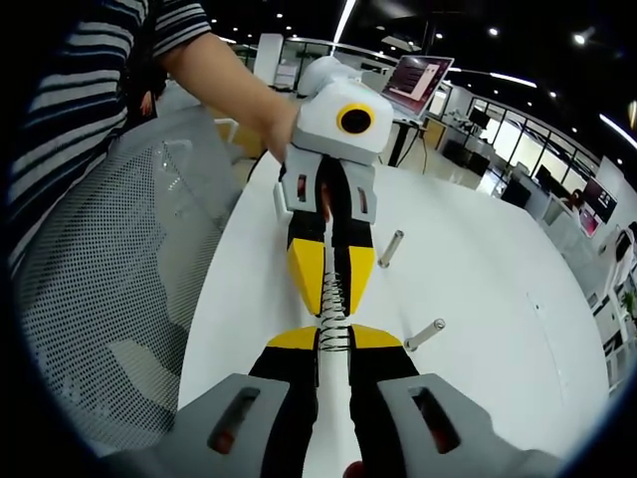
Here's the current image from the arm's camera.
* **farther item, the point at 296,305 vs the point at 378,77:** The point at 378,77.
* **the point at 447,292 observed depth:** 259mm.
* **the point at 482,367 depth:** 171mm.
